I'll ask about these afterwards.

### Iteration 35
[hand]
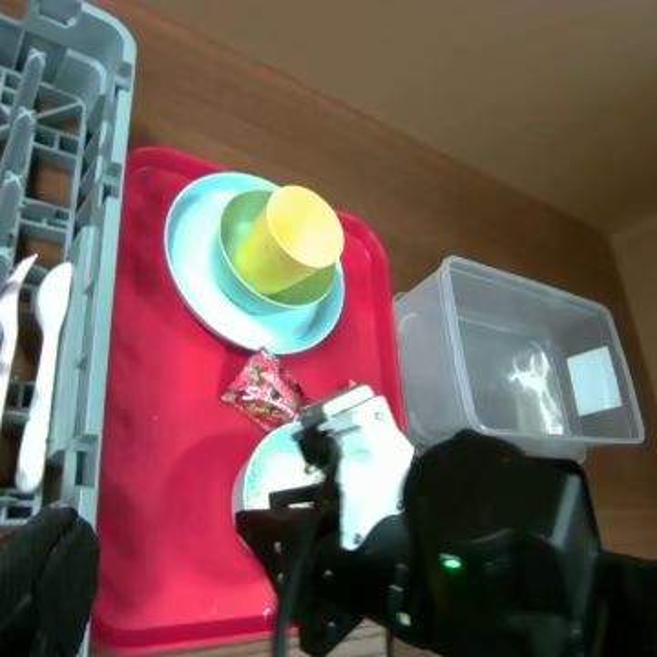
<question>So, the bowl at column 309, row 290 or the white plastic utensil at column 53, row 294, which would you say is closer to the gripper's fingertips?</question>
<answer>white plastic utensil</answer>
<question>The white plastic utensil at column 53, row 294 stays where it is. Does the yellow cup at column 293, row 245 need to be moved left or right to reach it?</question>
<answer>left</answer>

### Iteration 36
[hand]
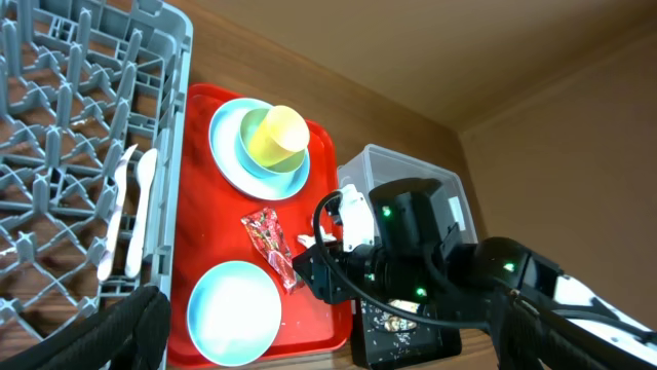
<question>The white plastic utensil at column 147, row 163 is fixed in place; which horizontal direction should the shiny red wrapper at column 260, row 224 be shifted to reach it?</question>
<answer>left</answer>
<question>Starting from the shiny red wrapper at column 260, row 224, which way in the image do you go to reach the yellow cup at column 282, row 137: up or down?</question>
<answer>up</answer>
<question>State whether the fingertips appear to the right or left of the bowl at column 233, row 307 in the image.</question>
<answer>right</answer>
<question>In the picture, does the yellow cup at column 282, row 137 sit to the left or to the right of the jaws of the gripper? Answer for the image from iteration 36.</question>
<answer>left</answer>
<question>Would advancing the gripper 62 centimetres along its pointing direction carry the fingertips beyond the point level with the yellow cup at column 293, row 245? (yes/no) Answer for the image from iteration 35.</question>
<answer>Yes.</answer>
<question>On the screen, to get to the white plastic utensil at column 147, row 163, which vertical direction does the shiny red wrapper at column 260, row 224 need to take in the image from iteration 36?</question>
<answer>up</answer>
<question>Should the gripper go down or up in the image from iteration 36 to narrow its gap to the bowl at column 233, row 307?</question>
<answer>down</answer>
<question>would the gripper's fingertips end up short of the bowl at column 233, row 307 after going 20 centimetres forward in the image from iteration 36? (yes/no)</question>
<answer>Yes.</answer>
